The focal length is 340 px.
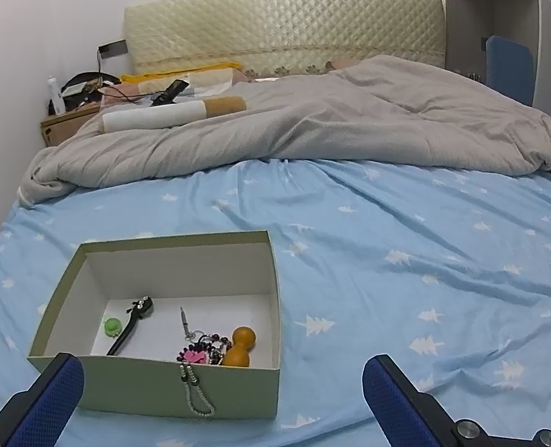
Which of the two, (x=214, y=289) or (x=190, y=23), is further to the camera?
(x=190, y=23)

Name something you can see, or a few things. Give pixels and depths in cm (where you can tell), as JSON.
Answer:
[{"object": "pink beaded trinket", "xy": [198, 354]}, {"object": "green charm", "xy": [112, 327], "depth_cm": 37.9}, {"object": "pale green box", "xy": [141, 393], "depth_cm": 26.7}, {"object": "orange gourd", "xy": [242, 346], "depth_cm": 35.3}, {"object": "bead chain", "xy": [195, 393]}]

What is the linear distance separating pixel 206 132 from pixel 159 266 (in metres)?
0.43

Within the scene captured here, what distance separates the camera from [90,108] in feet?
4.41

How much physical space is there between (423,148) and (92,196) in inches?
30.26

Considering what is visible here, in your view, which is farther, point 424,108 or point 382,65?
point 382,65

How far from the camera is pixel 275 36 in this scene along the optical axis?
153.6cm

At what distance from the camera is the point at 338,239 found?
50.9 centimetres

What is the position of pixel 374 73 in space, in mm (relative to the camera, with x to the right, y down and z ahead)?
(391, -570, 1158)

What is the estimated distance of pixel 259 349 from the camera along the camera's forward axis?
371 mm

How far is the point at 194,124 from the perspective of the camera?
773 millimetres

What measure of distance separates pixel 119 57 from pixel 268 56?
81.3 centimetres

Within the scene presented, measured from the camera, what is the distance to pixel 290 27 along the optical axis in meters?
1.51

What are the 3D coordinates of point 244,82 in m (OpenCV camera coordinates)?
(-0.114, -0.614, 1.370)

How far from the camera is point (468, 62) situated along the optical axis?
1607 mm

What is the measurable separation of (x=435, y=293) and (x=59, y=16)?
210.1 centimetres

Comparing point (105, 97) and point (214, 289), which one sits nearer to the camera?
point (214, 289)

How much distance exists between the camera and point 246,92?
1.15 metres
